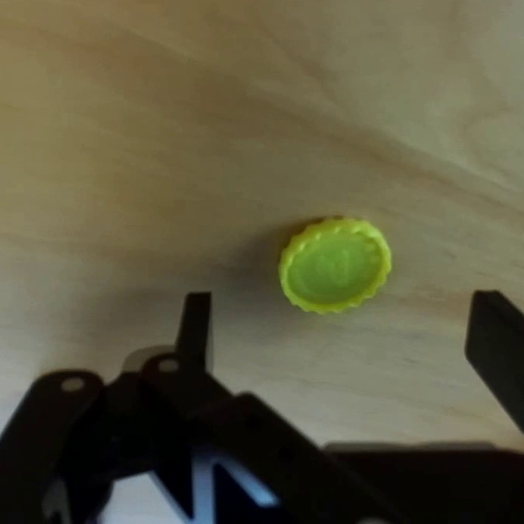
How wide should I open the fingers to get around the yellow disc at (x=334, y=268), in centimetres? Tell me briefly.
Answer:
Side to side, the width of the yellow disc at (x=334, y=268) is about 3.1 centimetres.
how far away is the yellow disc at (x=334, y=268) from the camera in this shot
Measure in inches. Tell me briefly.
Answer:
From the viewpoint of this photo, the yellow disc at (x=334, y=268) is 6.3 inches away.
